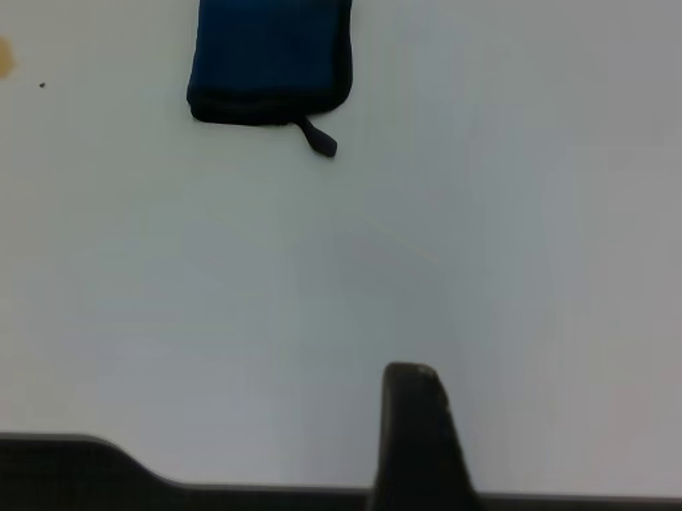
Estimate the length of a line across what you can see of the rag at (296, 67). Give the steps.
Actual size: about 11.2 cm
Opposite edges: (194, 54), (352, 75)
Size in the image = sqrt((352 - 194)^2 + (75 - 54)^2) = 159 px
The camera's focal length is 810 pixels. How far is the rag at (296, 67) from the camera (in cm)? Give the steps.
Distance from the camera = focal length * actual size / size in the image = 810 * 11.2 / 159 = 57.1 cm
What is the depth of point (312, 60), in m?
0.56
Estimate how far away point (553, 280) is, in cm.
49.5
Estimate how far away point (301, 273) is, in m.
0.50
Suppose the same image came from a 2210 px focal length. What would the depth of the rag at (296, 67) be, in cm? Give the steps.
Distance from the camera = focal length * actual size / size in the image = 2210 * 11.2 / 159 = 155.7 cm
